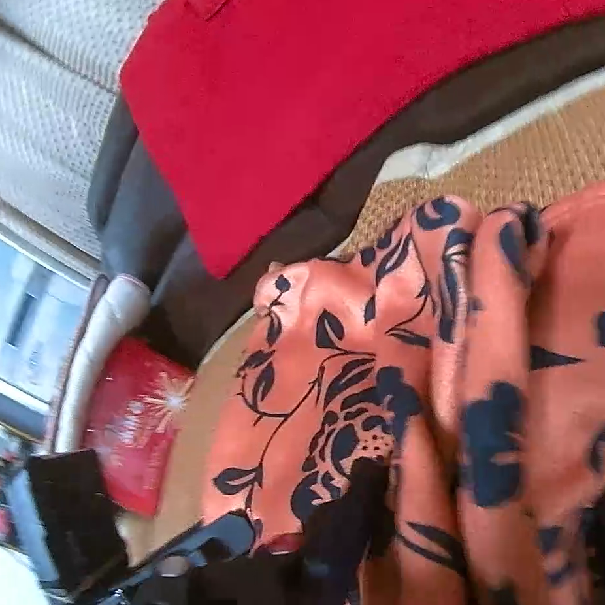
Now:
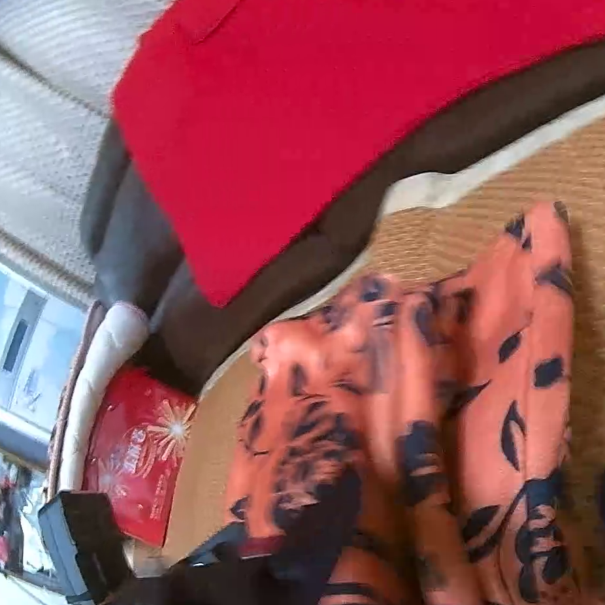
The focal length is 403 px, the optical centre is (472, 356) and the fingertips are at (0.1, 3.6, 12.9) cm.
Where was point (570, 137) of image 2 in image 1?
[563, 110]
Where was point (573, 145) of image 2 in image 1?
[565, 118]
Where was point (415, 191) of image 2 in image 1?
[409, 161]
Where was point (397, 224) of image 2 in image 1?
[388, 194]
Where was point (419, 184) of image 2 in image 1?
[413, 154]
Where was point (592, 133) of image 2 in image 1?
[585, 106]
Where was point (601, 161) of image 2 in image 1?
[590, 133]
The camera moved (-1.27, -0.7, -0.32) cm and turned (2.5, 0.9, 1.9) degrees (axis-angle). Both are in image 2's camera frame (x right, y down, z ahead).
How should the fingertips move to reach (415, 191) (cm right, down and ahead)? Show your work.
In image 1: (409, 161)
Lens distortion: too large to triangulate
Depth by eye ~ 29.9 cm
Right of the camera ~ -4.5 cm
Down from the camera ~ -13.2 cm
From the fingertips = (right, down, depth) - fingertips = (-4.5, -13.2, 29.9) - (0.1, 3.6, 12.9) = (-4.6, -16.8, 17.0) cm
Between the fingers? no
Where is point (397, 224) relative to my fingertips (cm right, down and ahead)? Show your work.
In image 1: (388, 194)
Lens distortion: too large to triangulate
Depth by eye ~ 29.2 cm
Right of the camera ~ -5.7 cm
Down from the camera ~ -10.1 cm
From the fingertips = (right, down, depth) - fingertips = (-5.7, -10.1, 29.2) - (0.1, 3.6, 12.9) = (-5.8, -13.7, 16.3) cm
Between the fingers? no
